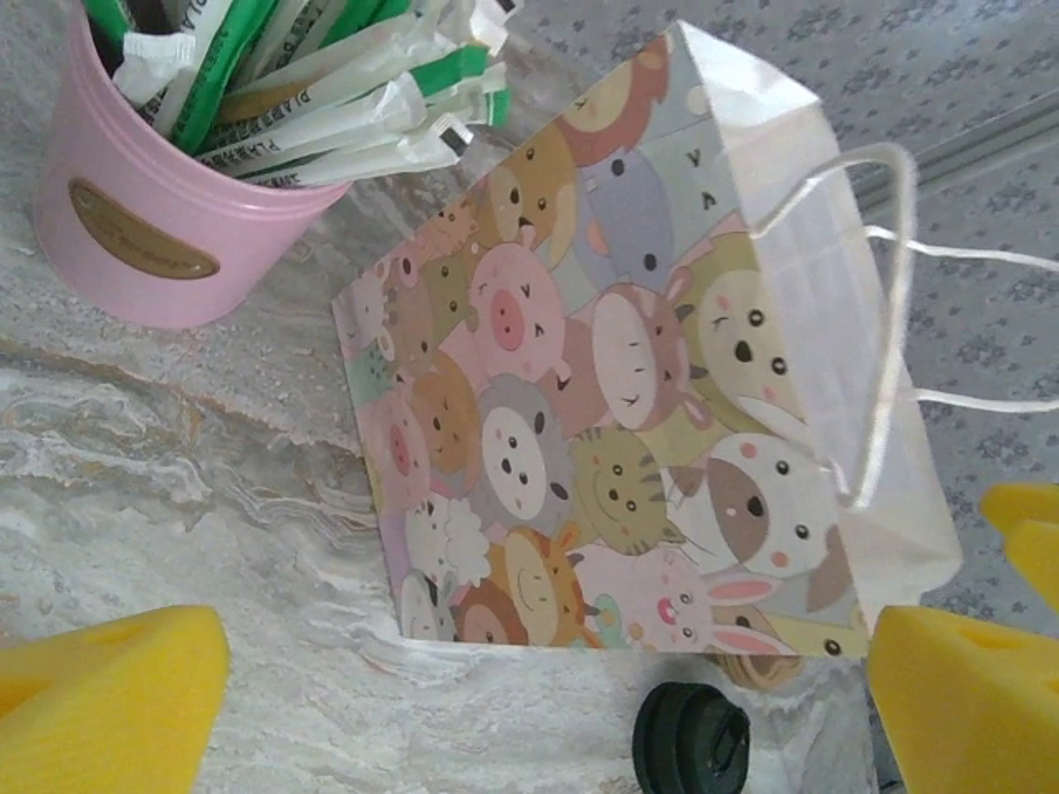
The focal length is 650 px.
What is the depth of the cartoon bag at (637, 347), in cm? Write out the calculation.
Actual size ≈ 21.1 cm
Opposite edges: (605, 80), (674, 650)
Apparent size = √((674 − 605)² + (650 − 80)²) = 574 px
Depth = focal length × actual size / apparent size = 650 × 21.1 / 574 = 23.9 cm
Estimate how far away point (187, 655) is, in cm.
8.4
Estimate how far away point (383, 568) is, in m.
0.385
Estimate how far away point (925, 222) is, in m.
0.834
